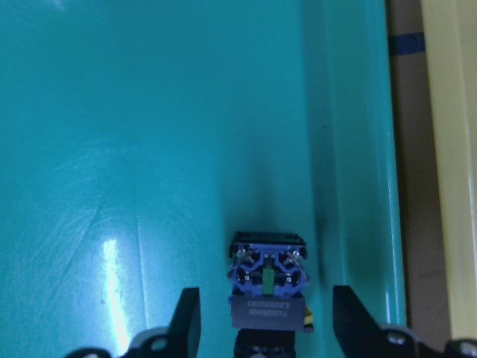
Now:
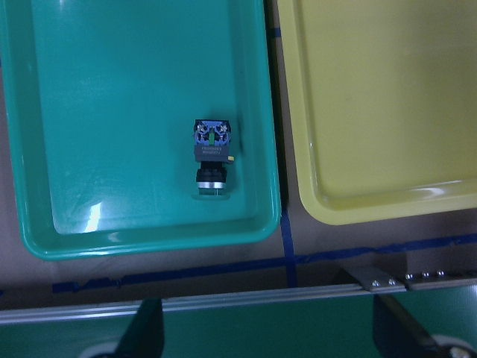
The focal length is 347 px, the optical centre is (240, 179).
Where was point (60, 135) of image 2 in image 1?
out of view
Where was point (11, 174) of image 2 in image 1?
out of view
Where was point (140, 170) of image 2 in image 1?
out of view
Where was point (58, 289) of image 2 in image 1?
out of view
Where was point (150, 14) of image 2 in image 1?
[165, 94]
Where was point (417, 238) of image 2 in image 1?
out of view
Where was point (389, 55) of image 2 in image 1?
out of view
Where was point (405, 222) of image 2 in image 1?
out of view
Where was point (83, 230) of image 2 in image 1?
out of view
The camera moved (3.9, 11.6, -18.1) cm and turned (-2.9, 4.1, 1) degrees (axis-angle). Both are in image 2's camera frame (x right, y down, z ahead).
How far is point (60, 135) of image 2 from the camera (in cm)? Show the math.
Same point in image 1: out of view, so can't triangulate
Depth ≈ 36.1 cm
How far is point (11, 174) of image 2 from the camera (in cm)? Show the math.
Same point in image 1: out of view, so can't triangulate
Depth ≈ 36.6 cm
